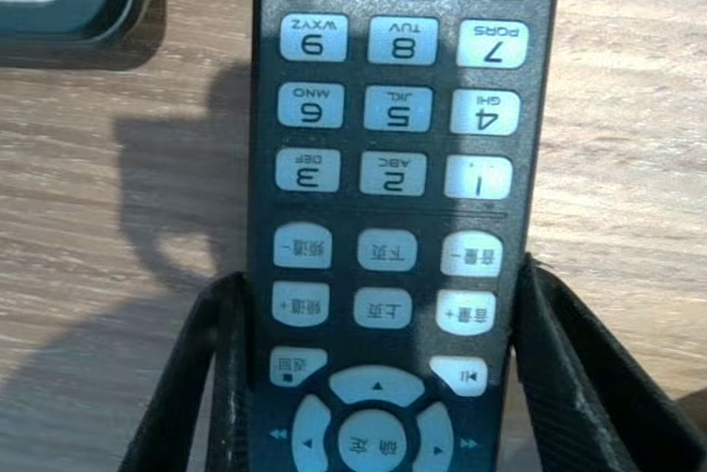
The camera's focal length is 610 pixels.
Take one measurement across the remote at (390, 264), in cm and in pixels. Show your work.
True size ~ 4.5 cm
Endpoints: (248, 260), (518, 268)
Size in the image = sqrt((518 - 248)**2 + (268 - 260)**2) = 270 px
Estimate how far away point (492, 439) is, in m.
0.11
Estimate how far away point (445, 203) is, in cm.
9.9
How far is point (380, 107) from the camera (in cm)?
9.6
